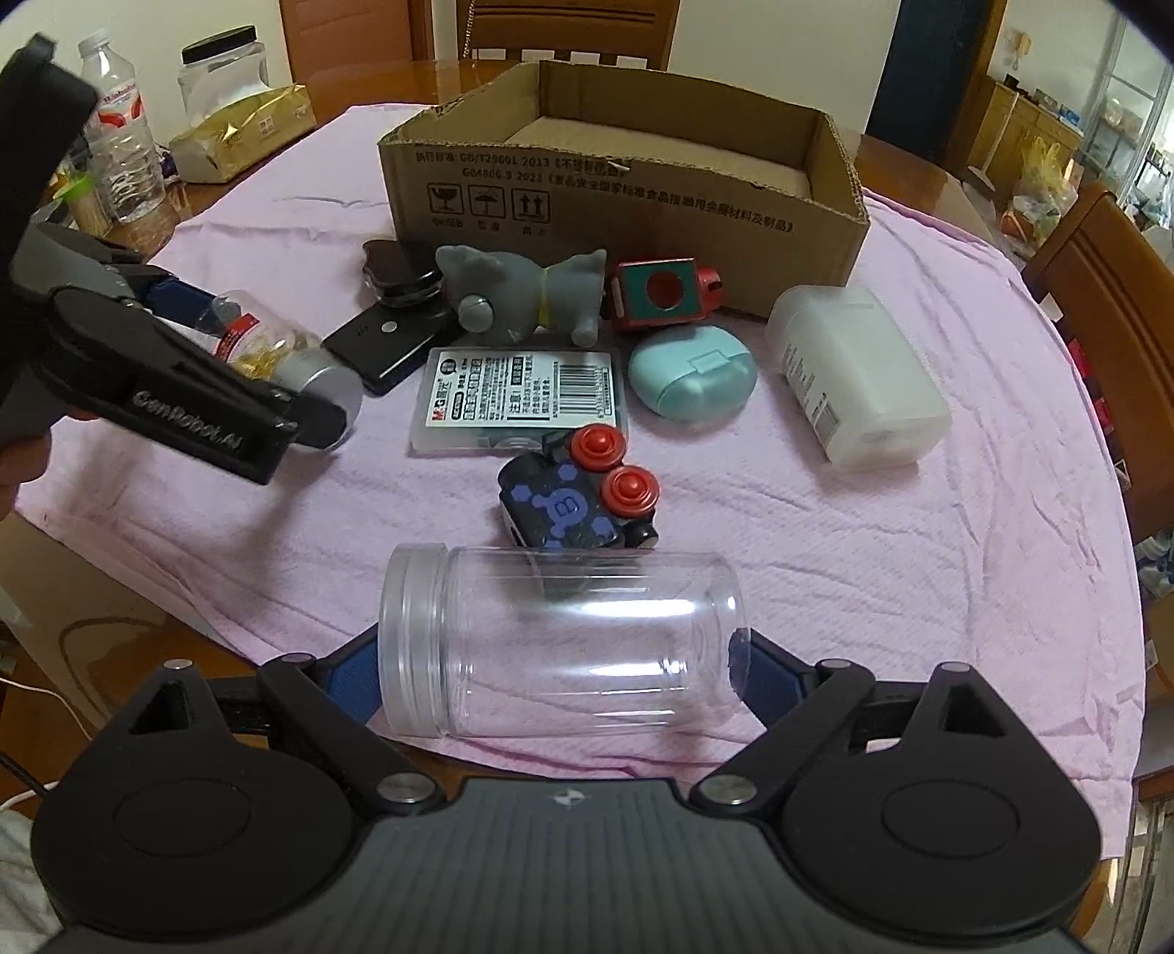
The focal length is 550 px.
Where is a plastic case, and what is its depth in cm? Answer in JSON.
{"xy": [532, 392], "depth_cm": 22.5}
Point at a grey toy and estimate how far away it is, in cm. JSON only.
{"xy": [503, 296], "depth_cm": 21.5}
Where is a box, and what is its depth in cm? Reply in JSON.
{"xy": [556, 160], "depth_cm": 22.1}
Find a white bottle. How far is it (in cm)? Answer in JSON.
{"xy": [874, 409], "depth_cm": 19.6}
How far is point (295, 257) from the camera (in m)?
0.30
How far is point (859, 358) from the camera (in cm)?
20.8
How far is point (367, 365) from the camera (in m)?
0.23
